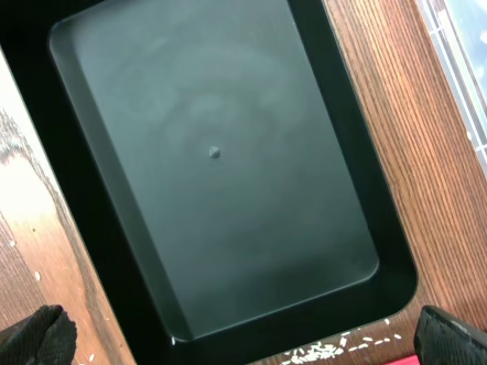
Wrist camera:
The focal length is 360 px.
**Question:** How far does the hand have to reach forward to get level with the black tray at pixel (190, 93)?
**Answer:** About 18.8 centimeters along the axis.

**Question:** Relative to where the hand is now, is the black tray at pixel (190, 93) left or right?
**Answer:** Pretty sure it's left.

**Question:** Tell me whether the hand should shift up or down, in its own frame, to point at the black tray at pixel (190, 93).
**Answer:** Shift up.

